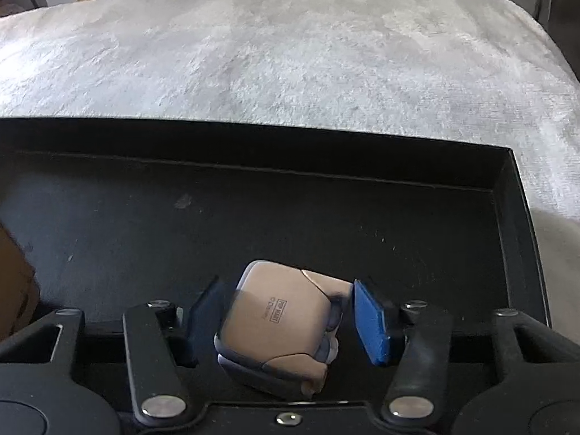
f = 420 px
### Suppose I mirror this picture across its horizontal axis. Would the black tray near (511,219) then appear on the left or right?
right

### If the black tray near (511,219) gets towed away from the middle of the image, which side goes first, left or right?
right

